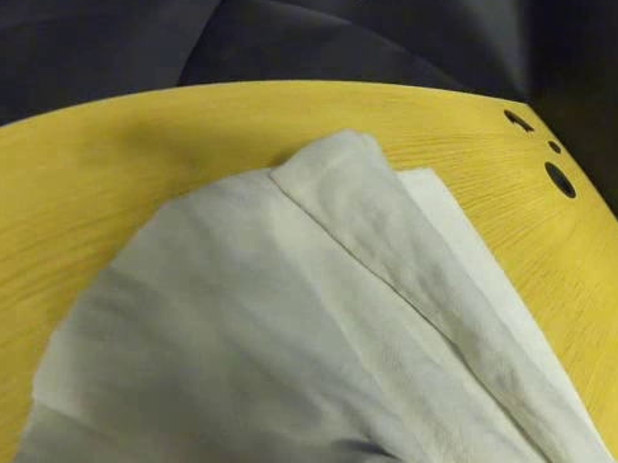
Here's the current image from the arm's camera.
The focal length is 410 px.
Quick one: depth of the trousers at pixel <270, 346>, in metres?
0.134
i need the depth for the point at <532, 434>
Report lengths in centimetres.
14.9
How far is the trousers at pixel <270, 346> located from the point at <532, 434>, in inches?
5.4
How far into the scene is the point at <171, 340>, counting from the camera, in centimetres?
12.6
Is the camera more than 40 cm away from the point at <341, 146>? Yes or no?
no
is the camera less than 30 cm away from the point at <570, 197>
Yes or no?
no
